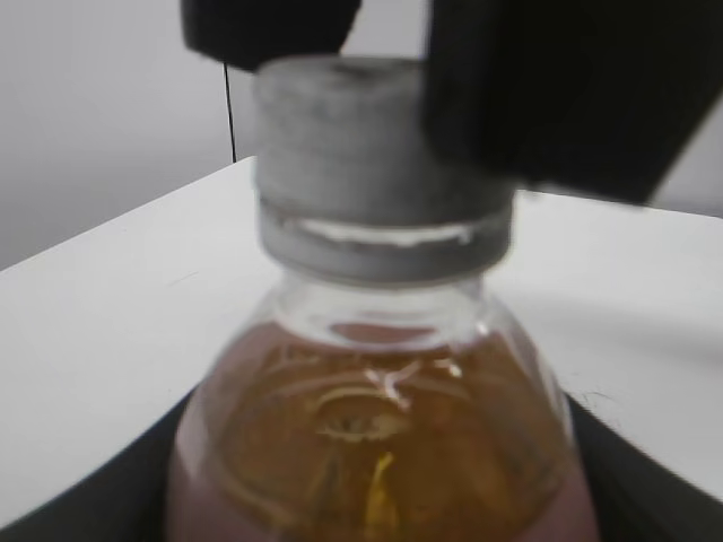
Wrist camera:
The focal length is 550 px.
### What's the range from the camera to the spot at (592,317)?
About 40.1 cm.

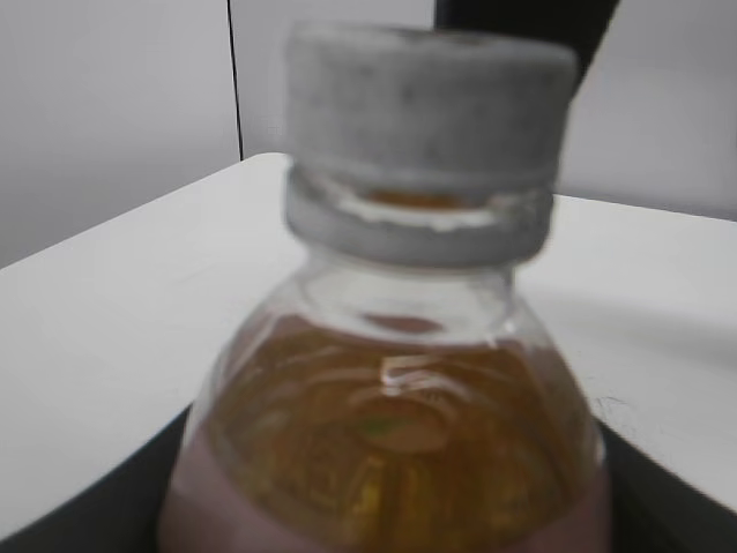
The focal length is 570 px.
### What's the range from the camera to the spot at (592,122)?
About 59.4 cm.

